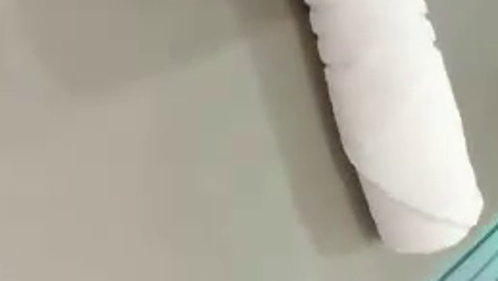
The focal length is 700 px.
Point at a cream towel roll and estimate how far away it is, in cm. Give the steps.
Location: (389, 89)
Edges: (333, 104), (445, 71)
Apparent span = √((445 − 333)² + (104 − 71)²) = 117 px
True span ≈ 7.3 cm
Depth = focal length × true span ÷ apparent span = 700 × 7.3 ÷ 117 = 43.7 cm
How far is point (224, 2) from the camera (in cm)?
40.0
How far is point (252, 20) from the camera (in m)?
0.416
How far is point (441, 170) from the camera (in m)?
0.430
